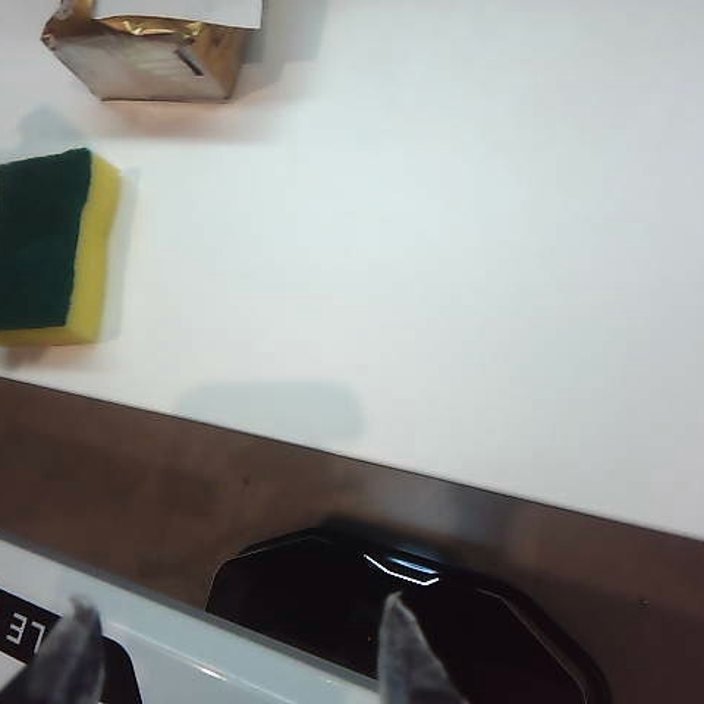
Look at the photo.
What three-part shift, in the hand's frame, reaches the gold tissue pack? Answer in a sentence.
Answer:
The gripper-frame move from the fingertips to the gold tissue pack is 3.7 in to the left, 1.1 in up and 12.6 in forward.
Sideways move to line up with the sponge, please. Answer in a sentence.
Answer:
To line the gripper up with the sponge, it needs to move 5.4 in to the left.
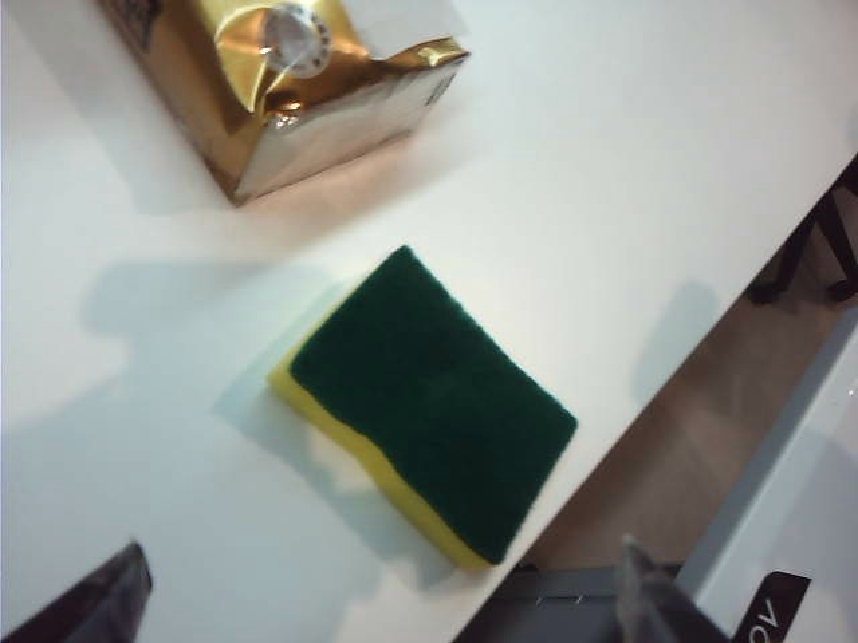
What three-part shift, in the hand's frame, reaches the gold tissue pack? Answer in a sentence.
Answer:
The gripper-frame move from the fingertips to the gold tissue pack is 1.8 in to the left, 2.0 in up and 5.6 in forward.
